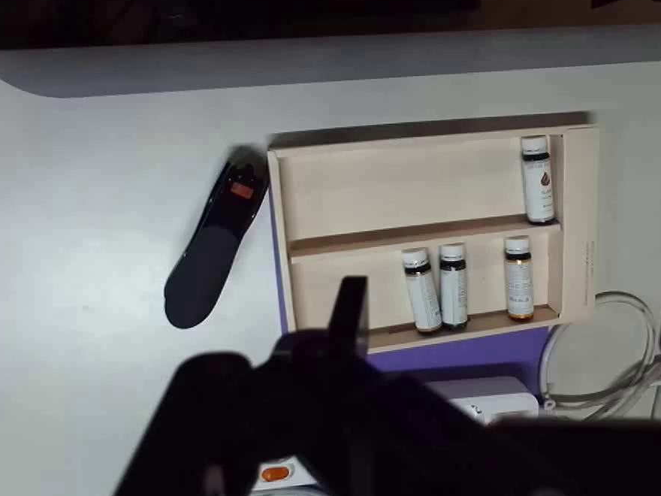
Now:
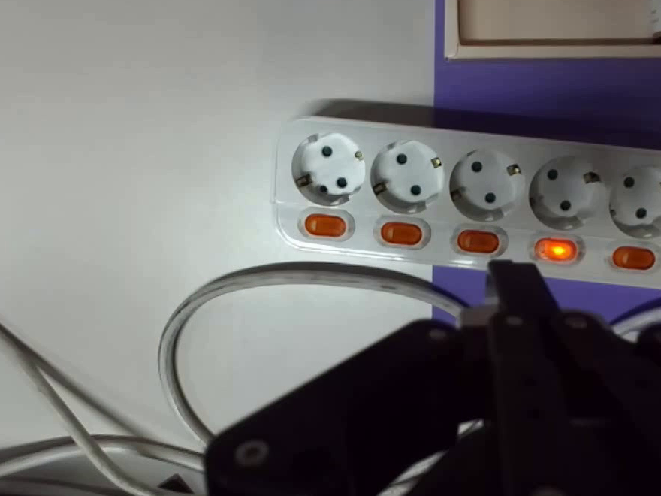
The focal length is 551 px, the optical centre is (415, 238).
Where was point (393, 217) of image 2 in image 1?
[269, 467]
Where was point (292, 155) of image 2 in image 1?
hidden
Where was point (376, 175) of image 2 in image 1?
hidden
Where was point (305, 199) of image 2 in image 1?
hidden
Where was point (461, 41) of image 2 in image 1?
hidden
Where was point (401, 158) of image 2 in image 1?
hidden
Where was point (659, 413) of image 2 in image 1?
on the gripper
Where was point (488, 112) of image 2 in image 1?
hidden
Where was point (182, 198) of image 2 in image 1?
[105, 468]
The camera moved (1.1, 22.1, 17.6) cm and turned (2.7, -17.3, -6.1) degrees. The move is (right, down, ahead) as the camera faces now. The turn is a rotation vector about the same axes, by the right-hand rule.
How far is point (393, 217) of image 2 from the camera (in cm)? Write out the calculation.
In image 1: (269, 467)
Lens distortion: small
With the camera's turn undone = (269, 467) rotated by (-2.7, 17.3, 6.1) degrees = (413, 481)
Shift in y = 481 - 217 = 264 px
Pixels from centre = 481 - 238 = 243 px
Depth = (focal length * move down - pixels from centre * move ahead) / shift = (551 * 22.1 - 243 * 17.6) / 264 = (12177.1 - 4276.8) / 264 = 7900.3 / 264 = 29.9 cm
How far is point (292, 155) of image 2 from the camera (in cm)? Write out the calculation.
In image 1: hidden, so can't triangulate
Estimated depth ≈ 29.1 cm
